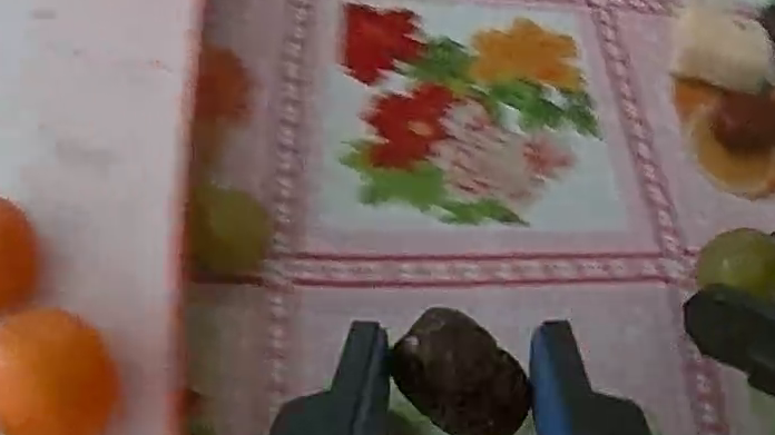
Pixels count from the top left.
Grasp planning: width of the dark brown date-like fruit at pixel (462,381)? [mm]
About 18mm

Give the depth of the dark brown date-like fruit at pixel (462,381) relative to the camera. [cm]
About 11.3cm

